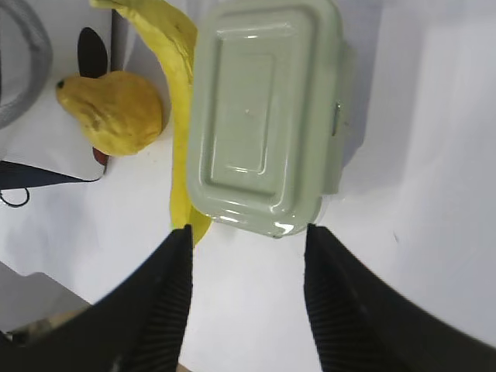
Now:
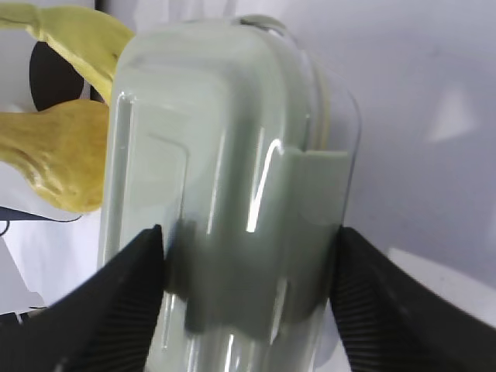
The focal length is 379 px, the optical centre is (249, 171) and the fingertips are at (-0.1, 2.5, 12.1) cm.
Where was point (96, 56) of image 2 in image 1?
[166, 27]
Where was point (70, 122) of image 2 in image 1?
[121, 84]
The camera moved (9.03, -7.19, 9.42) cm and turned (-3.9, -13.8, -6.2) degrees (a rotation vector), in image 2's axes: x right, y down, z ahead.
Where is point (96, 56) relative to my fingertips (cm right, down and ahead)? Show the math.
In image 1: (166, 27)
Lens distortion: small
Without the rotation = (166, 27) rotated by (3.9, 13.8, 6.2) degrees = (275, -4)
Parallax in x = 275 − 96 = 179 px
Pixels from centre = 275 − 249 = 26 px
Depth = (focal length × move right − pixels from centre × move ahead) ÷ parallax = (379 × 9.03 − 26 × 9.42) ÷ 179 = (3422.37 − 244.92) ÷ 179 = 3177.45 ÷ 179 = 17.8 cm
Right of the camera = (x − centre x) × depth ÷ focal length = (96 − 249) × 17.8 ÷ 379 = -7.2 cm
Down from the camera = (y − centre y) × depth ÷ focal length = (56 − 171) × 17.8 ÷ 379 = -5.4 cm
From the fingertips = (right, down, depth) − fingertips = (-7.2, -5.4, 17.8) − (-0.1, 2.5, 12.1) = (-7.1, -7.9, 5.7) cm
Between the fingers? no
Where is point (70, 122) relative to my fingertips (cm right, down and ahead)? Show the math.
In image 1: (121, 84)
Lens distortion: small
Without the rotation = (121, 84) rotated by (3.9, 13.8, 6.2) degrees = (226, 53)
Parallax in x = 226 − 70 = 156 px
Pixels from centre = 226 − 249 = -23 px
Depth = (focal length × move right − pixels from centre × move ahead) ÷ parallax = (379 × 9.03 − (-23) × 9.42) ÷ 156 = (3422.37 − (-216.66)) ÷ 156 = 3639.03 ÷ 156 = 23.3 cm
Right of the camera = (x − centre x) × depth ÷ focal length = (70 − 249) × 23.3 ÷ 379 = -11.0 cm
Down from the camera = (y − centre y) × depth ÷ focal length = (122 − 171) × 23.3 ÷ 379 = -3.0 cm
From the fingertips = (right, down, depth) − fingertips = (-11.0, -3.0, 23.3) − (-0.1, 2.5, 12.1) = (-10.9, -5.5, 11.2) cm
Between the fingers? no
